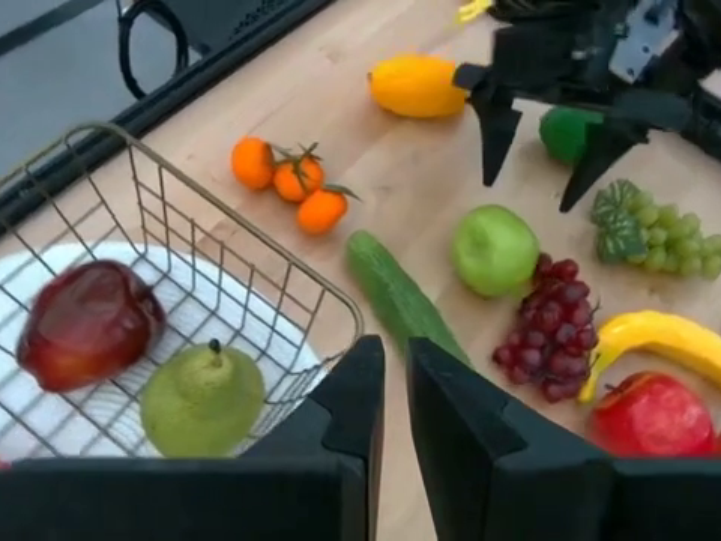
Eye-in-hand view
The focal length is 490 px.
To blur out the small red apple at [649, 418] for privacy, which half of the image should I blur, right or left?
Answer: right
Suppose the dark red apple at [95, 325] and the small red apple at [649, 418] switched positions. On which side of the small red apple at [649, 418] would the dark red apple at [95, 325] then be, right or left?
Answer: right
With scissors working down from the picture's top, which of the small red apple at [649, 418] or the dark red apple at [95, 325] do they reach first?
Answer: the dark red apple
